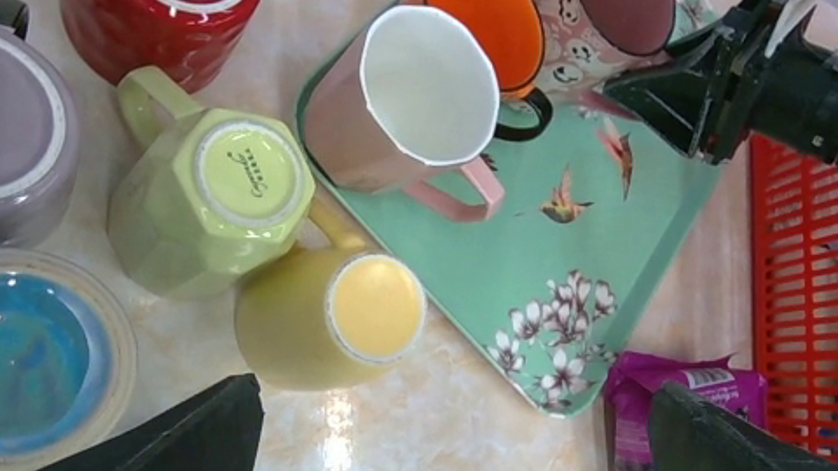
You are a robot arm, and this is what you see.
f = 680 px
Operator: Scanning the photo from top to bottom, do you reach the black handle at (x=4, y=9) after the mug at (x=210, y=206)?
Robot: no
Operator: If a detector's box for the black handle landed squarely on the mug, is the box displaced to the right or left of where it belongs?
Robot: right
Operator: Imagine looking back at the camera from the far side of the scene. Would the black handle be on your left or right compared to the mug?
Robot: right
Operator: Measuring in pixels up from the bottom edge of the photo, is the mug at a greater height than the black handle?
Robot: no
